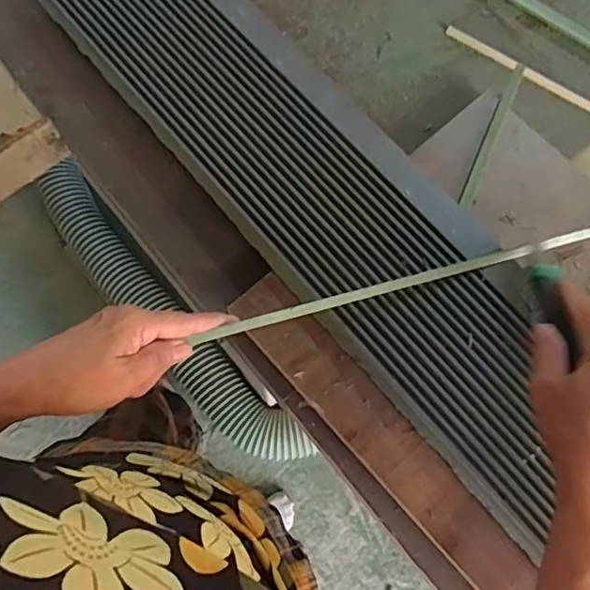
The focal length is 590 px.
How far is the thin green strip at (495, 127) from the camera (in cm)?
53.0
